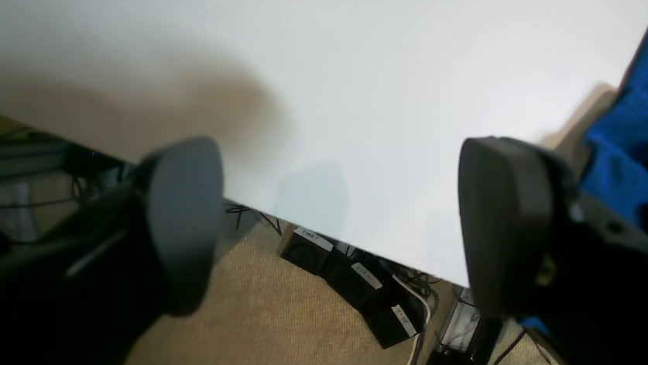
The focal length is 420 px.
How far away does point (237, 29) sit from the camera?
0.609 ft

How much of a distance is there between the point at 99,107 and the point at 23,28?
0.048m

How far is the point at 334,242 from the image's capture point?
3.024ft

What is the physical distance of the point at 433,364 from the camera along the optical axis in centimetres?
90.9

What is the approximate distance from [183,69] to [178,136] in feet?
0.097

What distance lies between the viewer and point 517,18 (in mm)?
175

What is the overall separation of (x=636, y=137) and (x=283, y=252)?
2.689 ft

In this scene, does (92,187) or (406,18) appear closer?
(406,18)

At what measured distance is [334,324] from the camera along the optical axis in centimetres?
98.8

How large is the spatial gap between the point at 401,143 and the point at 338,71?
0.042 m

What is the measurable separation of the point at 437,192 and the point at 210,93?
110mm

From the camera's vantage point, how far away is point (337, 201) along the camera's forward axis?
0.623 feet

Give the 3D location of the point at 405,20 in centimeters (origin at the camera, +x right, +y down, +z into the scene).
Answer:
(3.5, -6.9, 17.9)

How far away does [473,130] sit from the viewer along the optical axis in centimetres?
18.2

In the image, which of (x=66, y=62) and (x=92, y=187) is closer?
(x=66, y=62)

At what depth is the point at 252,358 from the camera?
1.016 meters

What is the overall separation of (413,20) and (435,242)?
0.098 m

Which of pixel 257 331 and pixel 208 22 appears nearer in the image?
pixel 208 22

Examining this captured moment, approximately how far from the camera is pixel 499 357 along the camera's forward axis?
3.173ft

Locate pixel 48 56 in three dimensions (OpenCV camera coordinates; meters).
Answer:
(-0.122, -0.056, 0.194)

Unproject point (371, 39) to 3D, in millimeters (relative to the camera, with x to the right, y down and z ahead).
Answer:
(21, -62, 181)
